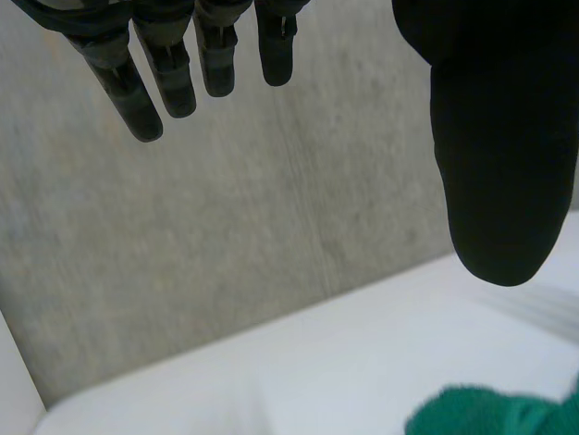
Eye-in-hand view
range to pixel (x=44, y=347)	63.9 cm
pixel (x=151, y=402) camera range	56.3 cm
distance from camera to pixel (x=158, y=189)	65.7 cm
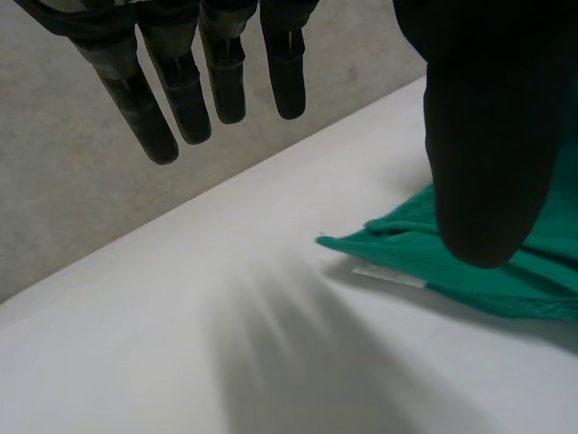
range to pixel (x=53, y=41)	52.8 cm
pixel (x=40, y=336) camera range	40.1 cm
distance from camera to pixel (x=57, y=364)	32.9 cm
